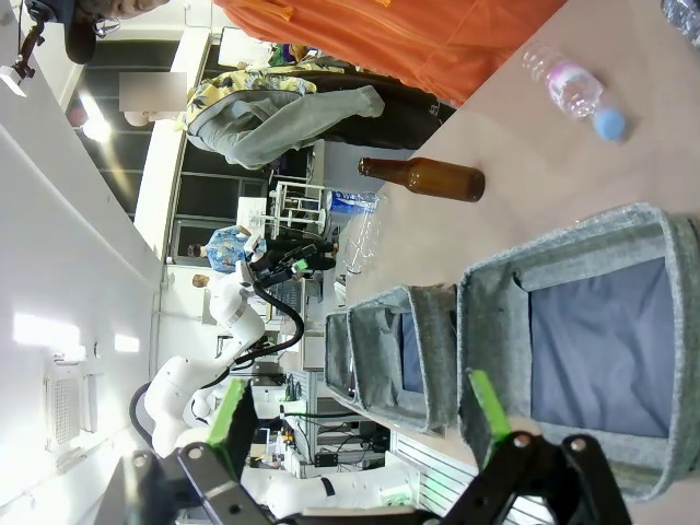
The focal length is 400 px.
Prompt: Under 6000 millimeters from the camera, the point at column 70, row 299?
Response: Yep

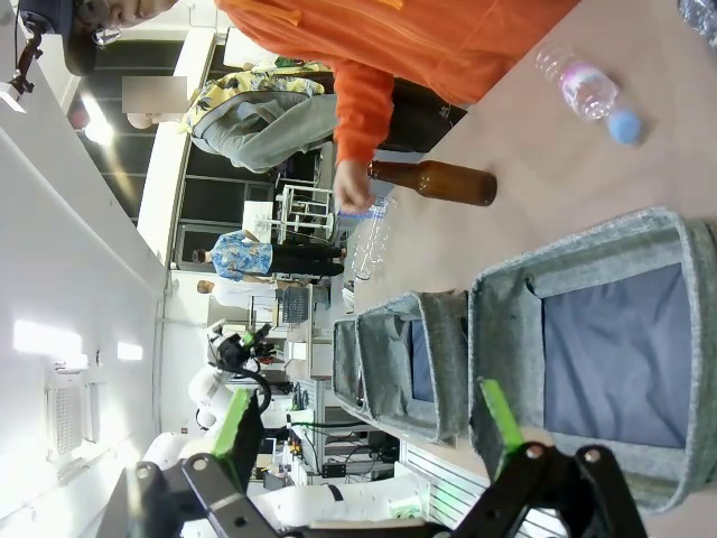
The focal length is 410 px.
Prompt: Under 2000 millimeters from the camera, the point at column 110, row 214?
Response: Nope

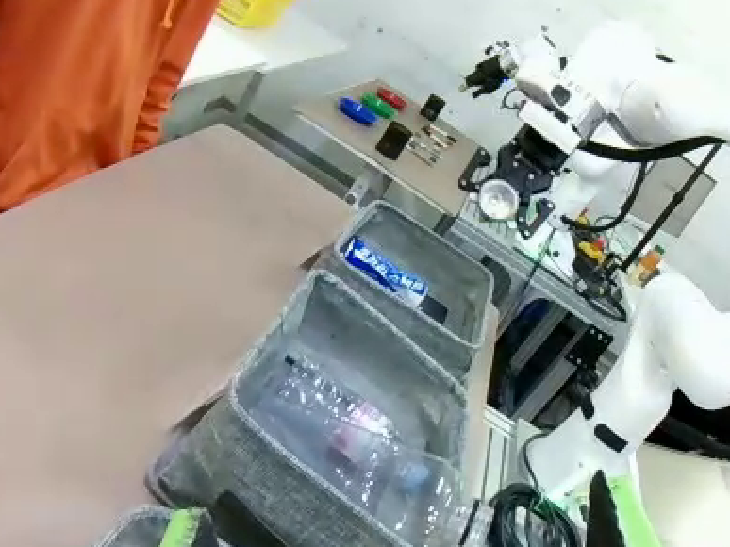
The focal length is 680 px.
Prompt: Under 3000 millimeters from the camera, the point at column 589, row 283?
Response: Yep

